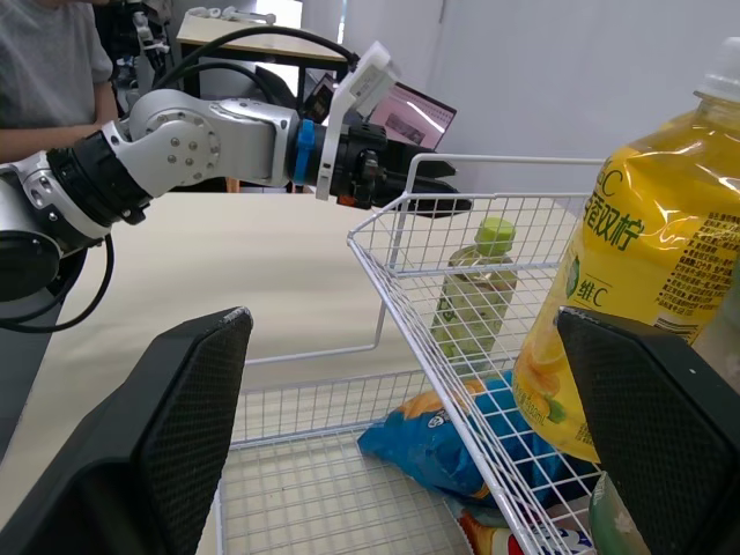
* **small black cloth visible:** no
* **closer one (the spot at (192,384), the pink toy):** no pink toy in view
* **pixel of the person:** (45,57)
